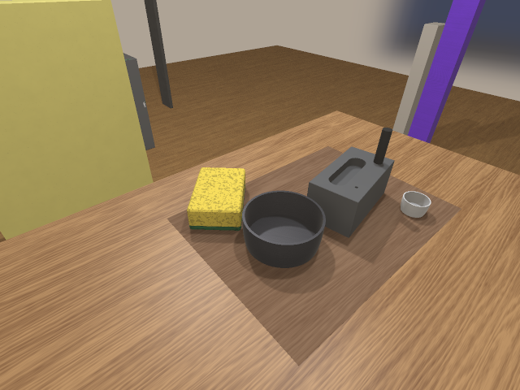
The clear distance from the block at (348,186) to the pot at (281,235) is 0.3 in.
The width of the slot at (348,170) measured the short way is 1.0 in.
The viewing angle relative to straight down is 53 deg.
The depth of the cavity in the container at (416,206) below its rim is 0.8 in.
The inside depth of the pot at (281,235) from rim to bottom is 1.6 in.
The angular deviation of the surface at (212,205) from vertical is 90 deg.
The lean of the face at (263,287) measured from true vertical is 90 deg.
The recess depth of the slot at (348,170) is 0.5 in.
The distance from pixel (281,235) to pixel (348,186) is 4.4 in.
